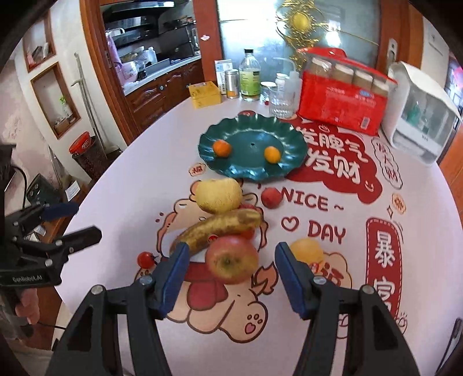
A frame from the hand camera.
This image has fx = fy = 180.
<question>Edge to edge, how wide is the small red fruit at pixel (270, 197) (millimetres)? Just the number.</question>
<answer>34</answer>
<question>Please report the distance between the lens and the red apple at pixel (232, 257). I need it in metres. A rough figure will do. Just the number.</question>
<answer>0.20</answer>
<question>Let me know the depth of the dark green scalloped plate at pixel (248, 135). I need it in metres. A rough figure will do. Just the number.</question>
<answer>0.42</answer>
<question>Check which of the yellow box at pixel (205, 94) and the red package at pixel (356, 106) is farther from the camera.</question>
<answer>yellow box</answer>
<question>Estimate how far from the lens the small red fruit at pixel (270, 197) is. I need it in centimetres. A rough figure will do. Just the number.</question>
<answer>28</answer>
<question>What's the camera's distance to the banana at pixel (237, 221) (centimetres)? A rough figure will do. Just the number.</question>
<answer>22</answer>
